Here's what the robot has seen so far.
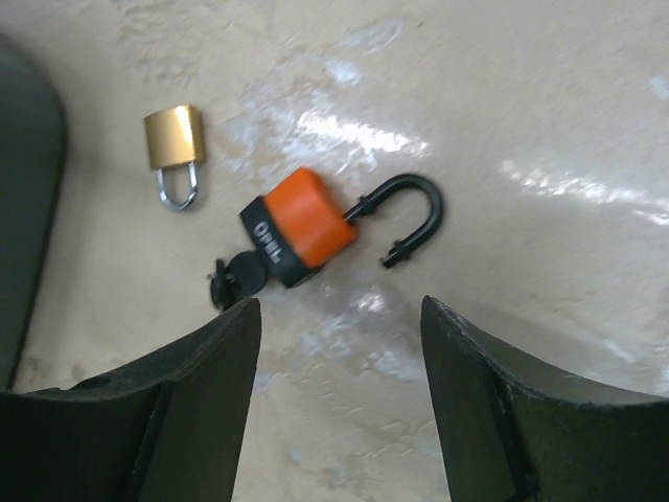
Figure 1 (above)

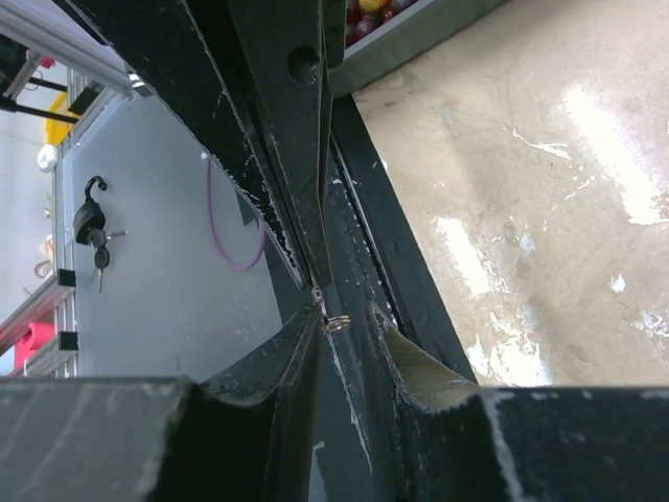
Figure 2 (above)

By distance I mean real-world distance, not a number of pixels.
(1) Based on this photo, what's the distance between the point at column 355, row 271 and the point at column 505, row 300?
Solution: It comes to 12.8 centimeters.
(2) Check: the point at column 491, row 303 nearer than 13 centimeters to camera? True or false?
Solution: False
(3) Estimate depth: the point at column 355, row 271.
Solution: Estimated at 36.2 centimeters.
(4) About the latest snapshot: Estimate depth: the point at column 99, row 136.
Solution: It's 72.2 centimeters away.
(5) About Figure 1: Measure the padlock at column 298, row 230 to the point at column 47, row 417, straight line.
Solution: About 14.8 centimeters, straight-line.
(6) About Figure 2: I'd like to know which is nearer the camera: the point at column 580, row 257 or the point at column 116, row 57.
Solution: The point at column 580, row 257, I think.
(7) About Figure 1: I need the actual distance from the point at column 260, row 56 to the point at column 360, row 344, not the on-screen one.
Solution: ~15.9 centimeters
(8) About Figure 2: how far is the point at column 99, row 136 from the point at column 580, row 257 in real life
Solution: I get 77.3 centimeters.
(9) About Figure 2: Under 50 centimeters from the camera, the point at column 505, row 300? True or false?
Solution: True
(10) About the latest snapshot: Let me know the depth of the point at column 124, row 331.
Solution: That's 55.8 centimeters.
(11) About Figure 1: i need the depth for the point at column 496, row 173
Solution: I'd estimate 17.3 centimeters.
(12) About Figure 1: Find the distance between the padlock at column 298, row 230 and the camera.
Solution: 18.8 centimeters.
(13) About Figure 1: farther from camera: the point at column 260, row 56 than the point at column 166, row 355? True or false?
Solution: True
